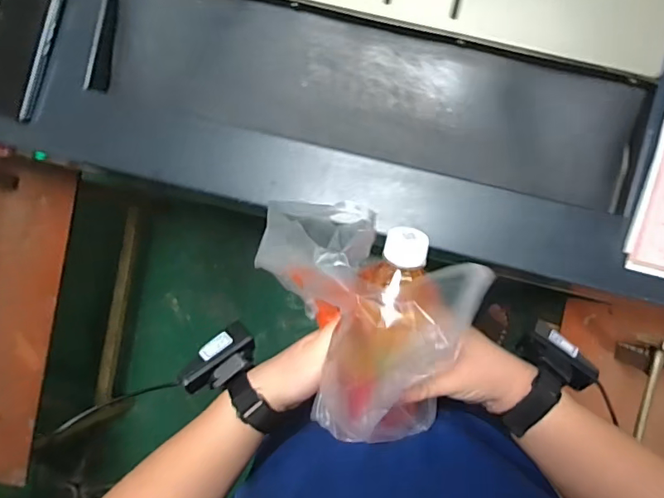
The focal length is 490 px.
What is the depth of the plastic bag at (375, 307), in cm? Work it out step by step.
Edges: (348, 202), (348, 442)
Real span: about 17.7 cm
Span in pixels = 442 - 202 = 240 px
Depth = focal length * real span / span in pixels = 490 * 17.7 / 240 = 36.1 cm
